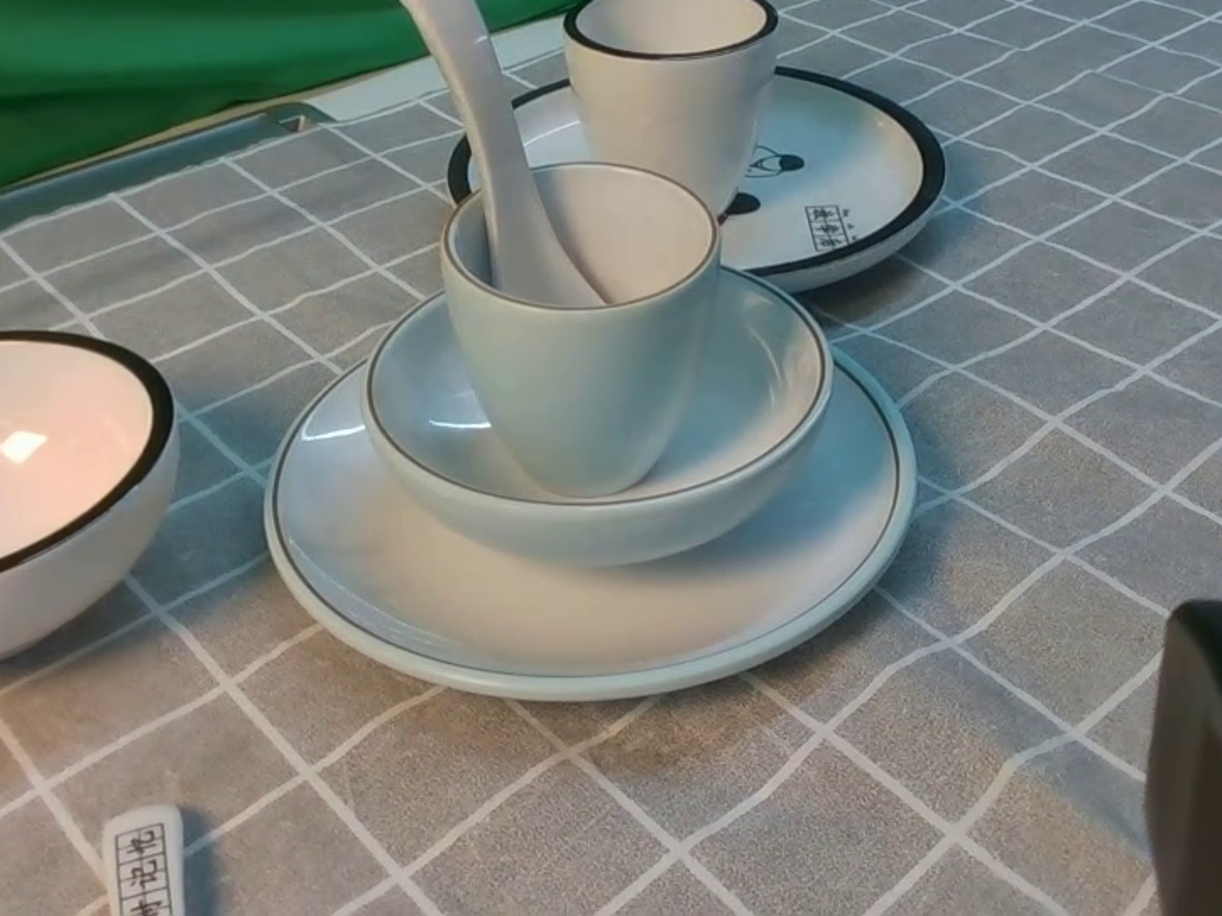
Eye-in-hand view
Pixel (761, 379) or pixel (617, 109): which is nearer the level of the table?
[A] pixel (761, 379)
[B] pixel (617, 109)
A

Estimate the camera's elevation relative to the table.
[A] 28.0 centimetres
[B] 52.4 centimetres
A

